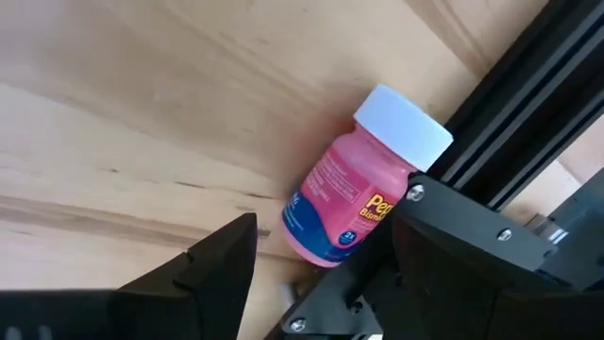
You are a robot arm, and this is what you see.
the black frame rail distance to camera (cm)	16.7
the black frame rail located at (511, 142) to the pink-labelled bottle located at (360, 179) dist (cm)	10.4
the pink-labelled bottle distance from viewpoint (cm)	12.2
